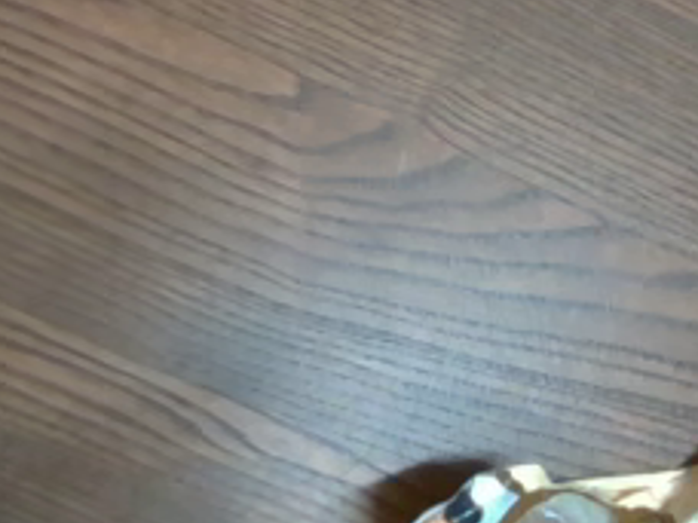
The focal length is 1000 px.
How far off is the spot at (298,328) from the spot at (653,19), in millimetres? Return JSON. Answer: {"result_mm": 191}
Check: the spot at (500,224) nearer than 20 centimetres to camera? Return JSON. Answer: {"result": false}
